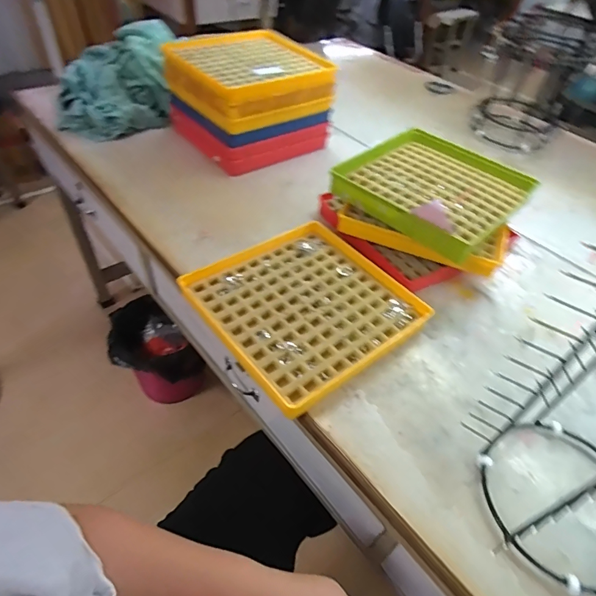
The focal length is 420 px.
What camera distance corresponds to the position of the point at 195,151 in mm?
931

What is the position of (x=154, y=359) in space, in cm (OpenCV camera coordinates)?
(-38.1, 16.4, 111.1)

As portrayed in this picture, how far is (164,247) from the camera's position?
2.409 feet

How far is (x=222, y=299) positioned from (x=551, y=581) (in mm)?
499

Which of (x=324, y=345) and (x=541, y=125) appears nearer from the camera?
(x=324, y=345)

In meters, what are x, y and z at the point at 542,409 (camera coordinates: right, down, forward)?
(0.297, 0.136, 0.496)

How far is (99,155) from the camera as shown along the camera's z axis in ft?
2.91

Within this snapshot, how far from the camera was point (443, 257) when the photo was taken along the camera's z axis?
2.125ft

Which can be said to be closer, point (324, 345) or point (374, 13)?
point (324, 345)

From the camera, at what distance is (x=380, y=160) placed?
30.89 inches

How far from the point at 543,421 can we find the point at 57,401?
1247 mm

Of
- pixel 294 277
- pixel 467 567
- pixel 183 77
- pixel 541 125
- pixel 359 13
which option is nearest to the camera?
pixel 467 567

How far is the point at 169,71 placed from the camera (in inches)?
33.82

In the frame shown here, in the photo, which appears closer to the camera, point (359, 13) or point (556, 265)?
point (556, 265)

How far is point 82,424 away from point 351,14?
251.6cm

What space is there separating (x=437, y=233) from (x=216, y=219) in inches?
15.52

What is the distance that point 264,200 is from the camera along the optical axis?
0.83m

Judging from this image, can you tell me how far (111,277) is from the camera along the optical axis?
5.084ft

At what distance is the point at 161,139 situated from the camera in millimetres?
972

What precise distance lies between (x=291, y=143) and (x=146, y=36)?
38.0cm

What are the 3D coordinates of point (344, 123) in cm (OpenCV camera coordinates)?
(13.4, -49.5, 120.2)

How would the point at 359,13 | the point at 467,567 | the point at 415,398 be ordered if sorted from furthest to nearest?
the point at 359,13 → the point at 415,398 → the point at 467,567

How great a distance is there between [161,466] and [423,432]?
962mm
